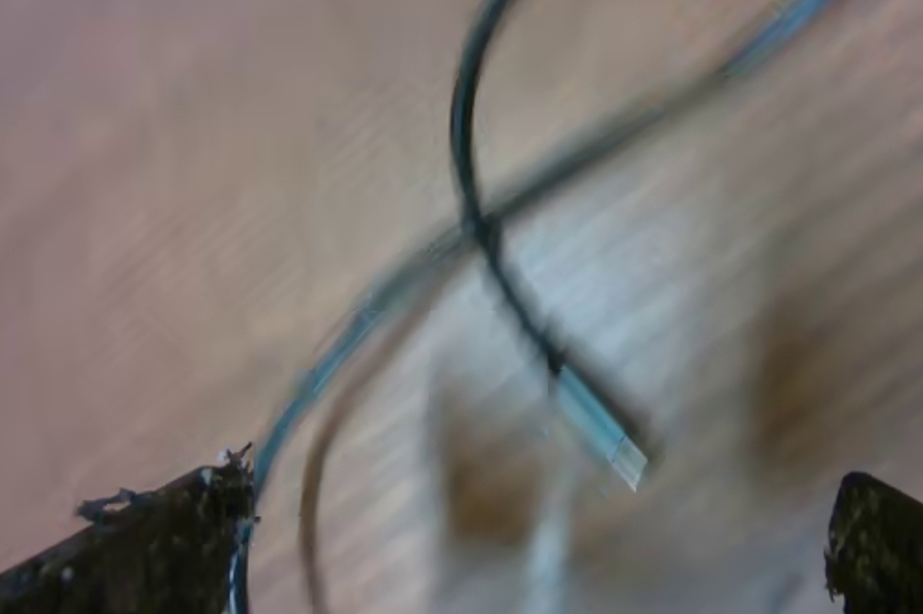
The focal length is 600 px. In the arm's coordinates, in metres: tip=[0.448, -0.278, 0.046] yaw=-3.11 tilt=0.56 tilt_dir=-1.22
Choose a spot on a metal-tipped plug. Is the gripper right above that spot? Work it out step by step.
Metal-tipped plug: at (603, 423)
Spot straight below the gripper: (583, 452)
Gap right in the image ≈ 0.004 m
Gap up in the image ≈ 0.007 m
Image right, in the arm's axes = (cos(yaw), sin(yaw)) = (cos(-3.11), sin(-3.11)) = (-1.000, -0.032)
Image up, in the arm's axes = (-sin(yaw), cos(yaw)) = (0.032, -1.000)
Move = gap right × image right + gap up × image up = 0.004 × (-1.000, -0.032) + 0.007 × (0.032, -1.000) = (-0.004, -0.007) m
New position = tip + move = (0.448, -0.278) + (-0.004, -0.007) = (0.444, -0.285) m
Distance to move = √((-0.004)² + (-0.007)²) = 0.008 m
Lined up (within 0.02 m)? 0.008 < 0.02, so yes
